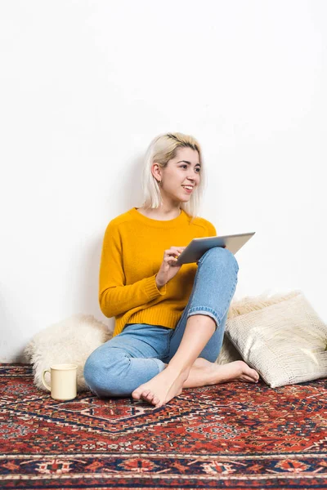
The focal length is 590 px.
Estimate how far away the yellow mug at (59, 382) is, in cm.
172.5
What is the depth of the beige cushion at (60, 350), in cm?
209.4
